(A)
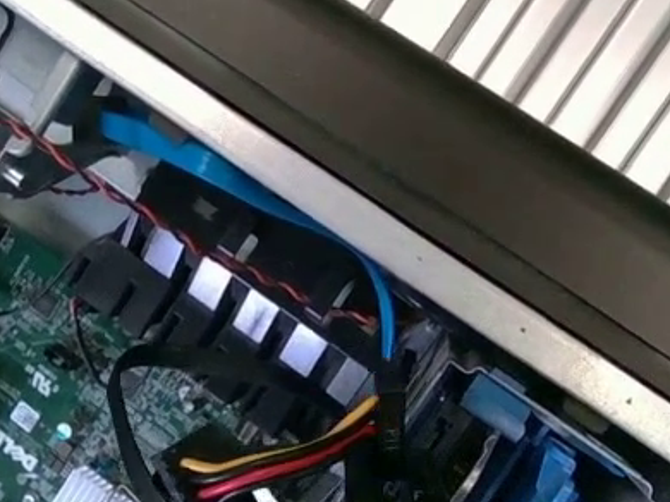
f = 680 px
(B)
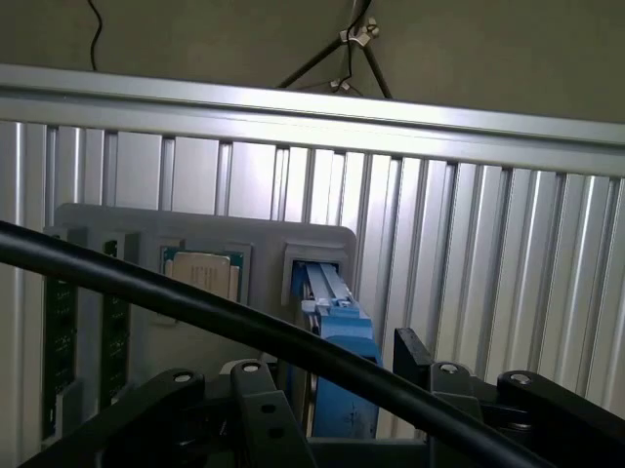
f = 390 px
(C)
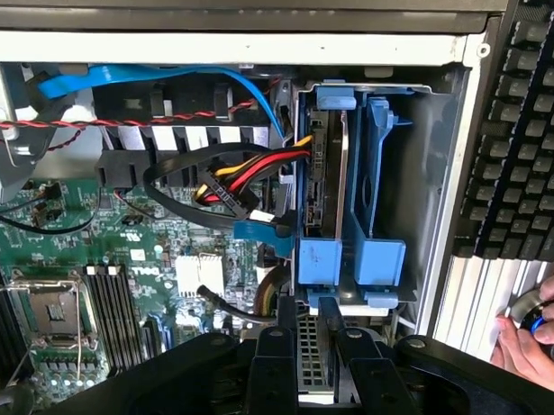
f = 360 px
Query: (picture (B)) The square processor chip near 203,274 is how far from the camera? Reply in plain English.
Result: 24.9 cm or so.
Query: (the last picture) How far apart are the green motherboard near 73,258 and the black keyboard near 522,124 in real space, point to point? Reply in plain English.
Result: Estimated: 42.5 cm.
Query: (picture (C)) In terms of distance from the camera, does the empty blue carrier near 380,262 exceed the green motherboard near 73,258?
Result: No.
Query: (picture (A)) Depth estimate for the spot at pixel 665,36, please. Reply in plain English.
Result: Roughly 32.3 cm from the viewpoint.
